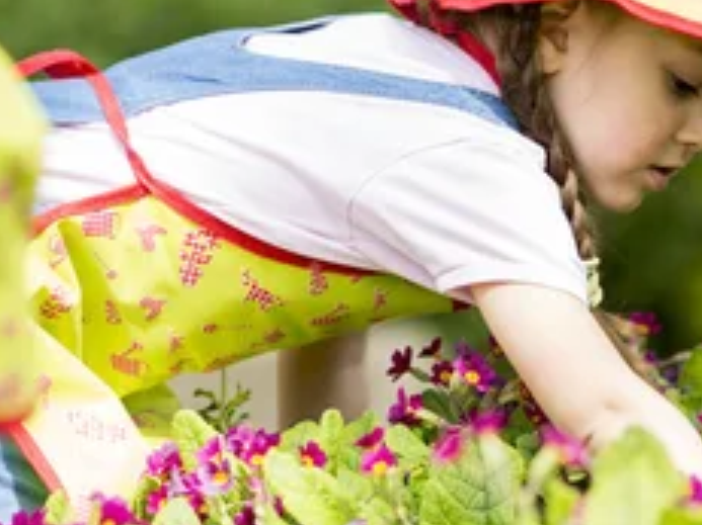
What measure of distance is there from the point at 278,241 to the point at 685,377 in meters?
0.69

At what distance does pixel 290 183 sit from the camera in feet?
11.7

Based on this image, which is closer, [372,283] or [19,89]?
[19,89]

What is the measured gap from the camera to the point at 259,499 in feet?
11.3

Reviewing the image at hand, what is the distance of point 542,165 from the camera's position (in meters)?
3.46

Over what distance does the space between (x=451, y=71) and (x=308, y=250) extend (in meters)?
0.30

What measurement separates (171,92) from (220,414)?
0.54 m

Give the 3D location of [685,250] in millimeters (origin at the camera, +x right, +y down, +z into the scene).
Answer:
(1062, -39, 8912)

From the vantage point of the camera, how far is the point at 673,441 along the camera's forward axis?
3.18 metres

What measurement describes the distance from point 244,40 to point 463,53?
0.32 m

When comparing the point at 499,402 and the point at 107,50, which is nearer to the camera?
the point at 499,402

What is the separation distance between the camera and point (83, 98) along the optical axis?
12.4ft

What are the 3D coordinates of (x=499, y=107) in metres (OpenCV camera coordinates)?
(0.19, -0.20, 3.58)

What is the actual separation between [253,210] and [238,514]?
423mm

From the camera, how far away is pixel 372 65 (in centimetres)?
362

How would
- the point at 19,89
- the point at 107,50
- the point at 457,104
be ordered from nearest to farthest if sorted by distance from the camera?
1. the point at 19,89
2. the point at 457,104
3. the point at 107,50

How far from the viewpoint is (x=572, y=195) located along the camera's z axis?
11.5ft

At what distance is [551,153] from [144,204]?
540mm

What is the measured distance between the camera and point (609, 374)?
3.22 meters

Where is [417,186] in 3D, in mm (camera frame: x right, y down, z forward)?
(81, -92, 3409)

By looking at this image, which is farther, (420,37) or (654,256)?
(654,256)

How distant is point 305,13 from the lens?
323 inches

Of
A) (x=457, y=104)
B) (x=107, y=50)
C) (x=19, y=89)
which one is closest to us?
(x=19, y=89)
